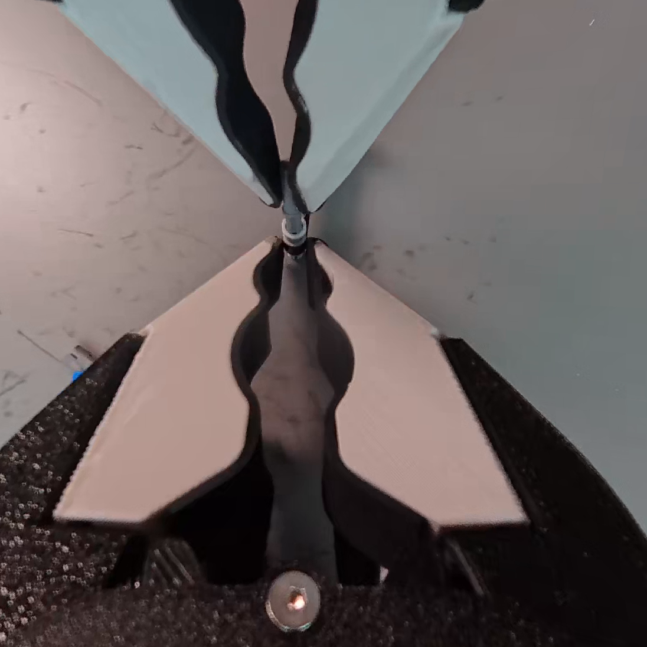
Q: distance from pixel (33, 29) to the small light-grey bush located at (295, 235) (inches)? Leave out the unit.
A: 5.6
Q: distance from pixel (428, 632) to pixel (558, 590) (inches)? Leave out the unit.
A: 0.7
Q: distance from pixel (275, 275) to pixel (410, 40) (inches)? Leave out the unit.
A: 2.9
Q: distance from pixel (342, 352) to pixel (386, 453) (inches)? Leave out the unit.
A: 1.2
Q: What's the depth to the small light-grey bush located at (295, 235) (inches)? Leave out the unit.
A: 5.4
